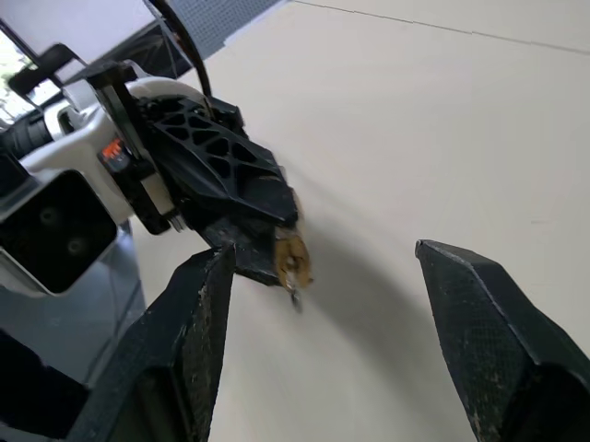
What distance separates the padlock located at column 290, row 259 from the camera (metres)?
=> 0.120 metres
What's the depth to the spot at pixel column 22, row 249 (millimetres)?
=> 135 millimetres
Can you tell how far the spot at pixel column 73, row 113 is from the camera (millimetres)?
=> 189 millimetres
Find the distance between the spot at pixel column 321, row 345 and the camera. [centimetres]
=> 20.7 centimetres
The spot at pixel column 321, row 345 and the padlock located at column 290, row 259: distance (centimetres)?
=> 10.6 centimetres
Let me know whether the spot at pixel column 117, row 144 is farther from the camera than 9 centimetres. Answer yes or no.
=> yes
